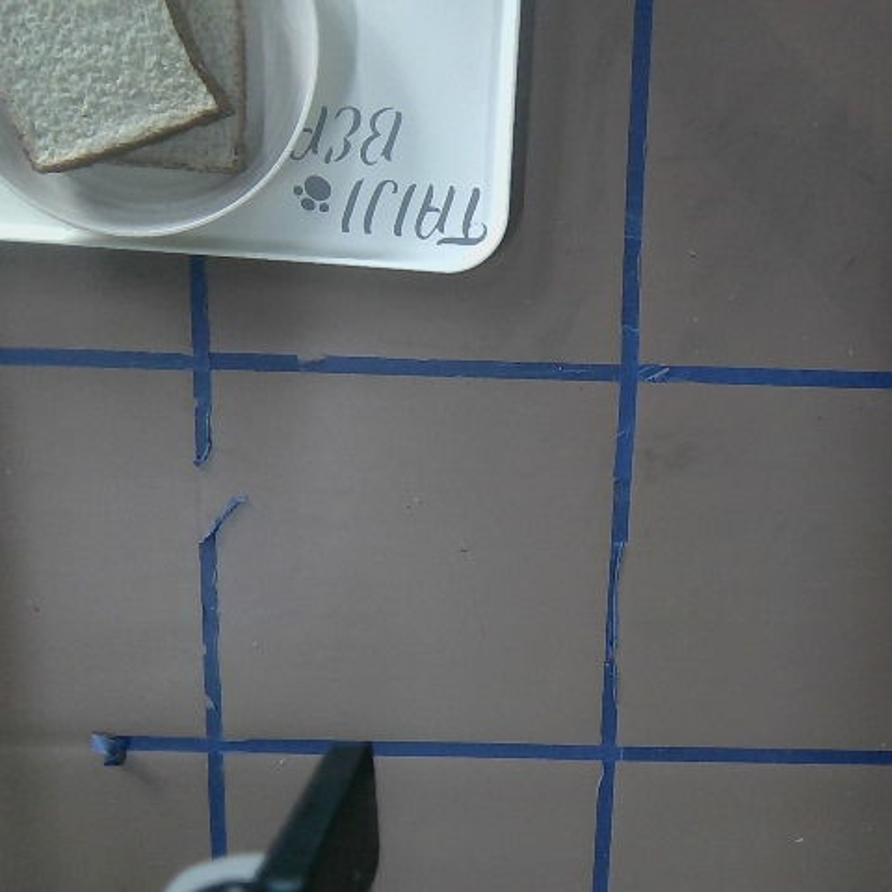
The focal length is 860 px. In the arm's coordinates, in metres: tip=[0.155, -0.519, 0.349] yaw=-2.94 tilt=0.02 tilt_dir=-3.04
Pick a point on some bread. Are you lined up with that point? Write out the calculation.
Bread: pixel (95, 78)
Where the gripper would land: (577, 477)
Gap right in the image ≈ -0.238 m
Gap up in the image ≈ 0.215 m
Image right, in the arm's axes = (cos(yaw), sin(yaw)) = (cos(-2.94), sin(-2.94)) = (-0.980, -0.200)
Image up, in the arm's axes = (-sin(yaw), cos(yaw)) = (0.200, -0.980)
Move = gap right × image right + gap up × image up = -0.238 × (-0.980, -0.200) + 0.215 × (0.200, -0.980) = (0.276, -0.163) m
Target = tip + move = (0.155, -0.519) + (0.276, -0.163) = (0.431, -0.682) m
Distance to move = √(0.276² + (-0.163)²) = 0.321 m
Lined up (within 0.02 m)? 0.321 ≥ 0.02, so no
